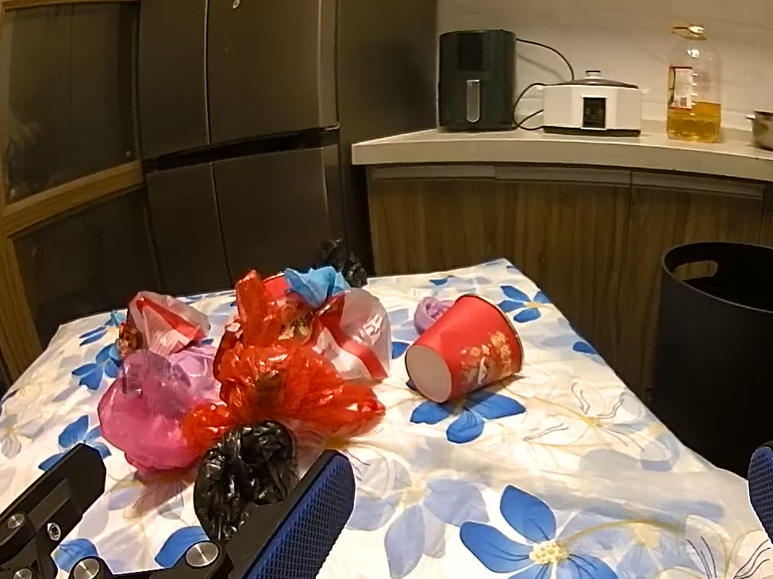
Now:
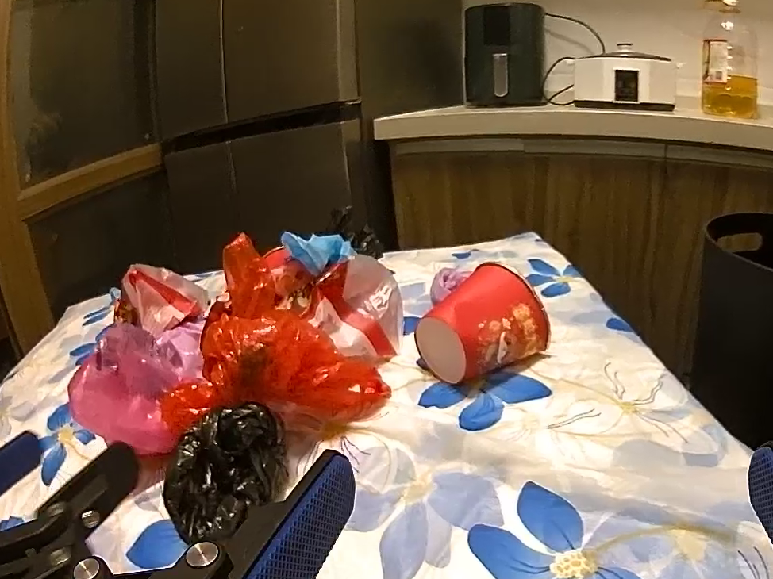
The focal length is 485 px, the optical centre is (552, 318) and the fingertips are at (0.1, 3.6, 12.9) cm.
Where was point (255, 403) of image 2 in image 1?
[272, 422]
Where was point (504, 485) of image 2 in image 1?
[488, 489]
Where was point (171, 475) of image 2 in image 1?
[200, 486]
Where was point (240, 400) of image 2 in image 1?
[257, 419]
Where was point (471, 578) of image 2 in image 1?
[463, 566]
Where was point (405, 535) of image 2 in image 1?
[406, 533]
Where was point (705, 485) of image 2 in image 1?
[659, 486]
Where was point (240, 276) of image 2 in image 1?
[251, 308]
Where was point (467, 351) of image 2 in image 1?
[452, 374]
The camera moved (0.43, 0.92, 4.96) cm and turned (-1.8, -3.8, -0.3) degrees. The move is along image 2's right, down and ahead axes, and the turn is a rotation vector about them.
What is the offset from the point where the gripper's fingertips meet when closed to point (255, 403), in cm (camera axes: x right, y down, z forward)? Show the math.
Same point in image 1: (272, 422)
Lens distortion: noticeable, but triangulation still works here
Without the rotation = (272, 422) rotated by (1.8, 3.8, 0.3) degrees = (314, 402)
Parallax in x = 314 − 255 = 59 px
Pixels from centre = 314 − 552 = -238 px
Depth = (focal length × move right − pixels from centre × move ahead) ÷ parallax = (485 × 0.43 − (-238) × 4.96) ÷ 59 = (208.55 − (-1180.48)) ÷ 59 = 1389.03 ÷ 59 = 23.5 cm
Right of the camera ≈ -16.9 cm
Down from the camera ≈ 4.9 cm
From the fingertips = (right, down, depth) − fingertips = (-16.9, 4.9, 23.5) − (0.1, 3.6, 12.9) = (-17.0, 1.3, 10.6) cm
If I closed now, would that point be between the fingertips? no
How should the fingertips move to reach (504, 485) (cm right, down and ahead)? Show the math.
Same point in image 1: (488, 489)
Lens distortion: too large to triangulate
Depth ≈ 25.9 cm
Right of the camera ≈ -2.7 cm
Down from the camera ≈ 9.4 cm
From the fingertips = (right, down, depth) − fingertips = (-2.7, 9.4, 25.9) − (0.1, 3.6, 12.9) = (-2.8, 5.8, 13.0) cm
If I closed now, would that point be between the fingertips? no
